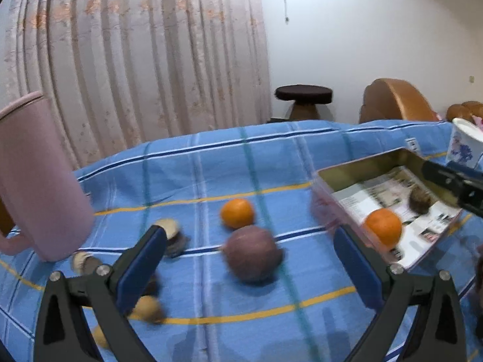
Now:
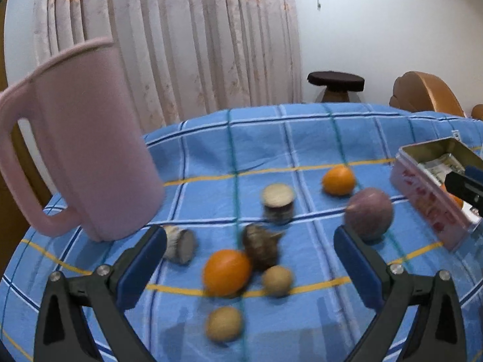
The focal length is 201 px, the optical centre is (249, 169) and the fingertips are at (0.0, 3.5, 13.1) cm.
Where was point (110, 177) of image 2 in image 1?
[44, 210]
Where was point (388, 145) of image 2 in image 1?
[314, 165]
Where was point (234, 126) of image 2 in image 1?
[149, 159]
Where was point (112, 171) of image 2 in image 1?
[45, 205]
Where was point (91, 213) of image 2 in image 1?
[35, 238]
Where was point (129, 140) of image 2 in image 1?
[57, 179]
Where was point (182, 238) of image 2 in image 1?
[86, 263]
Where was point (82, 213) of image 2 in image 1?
[29, 238]
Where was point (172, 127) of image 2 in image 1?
[104, 161]
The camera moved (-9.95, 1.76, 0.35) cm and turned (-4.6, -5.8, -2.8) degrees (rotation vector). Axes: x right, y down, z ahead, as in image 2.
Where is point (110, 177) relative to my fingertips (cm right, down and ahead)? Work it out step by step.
Same point in image 1: (44, 210)
Lens distortion: too large to triangulate
Depth by eye ≈ 17.0 cm
Right of the camera ≈ -14.3 cm
Down from the camera ≈ 0.8 cm
Offset = (right, down, depth) - fingertips = (-14.3, 0.8, 17.0) - (0.0, 3.5, 13.1) = (-14.3, -2.7, 3.9) cm
Would the fingertips close on that exact spot? no
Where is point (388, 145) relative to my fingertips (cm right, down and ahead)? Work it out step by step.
Same point in image 1: (314, 165)
Lens distortion: too large to triangulate
Depth by eye ≈ 26.3 cm
Right of the camera ≈ 22.1 cm
Down from the camera ≈ -3.9 cm
Offset = (right, down, depth) - fingertips = (22.1, -3.9, 26.3) - (0.0, 3.5, 13.1) = (22.1, -7.4, 13.2) cm
Would the fingertips close on that exact spot? no
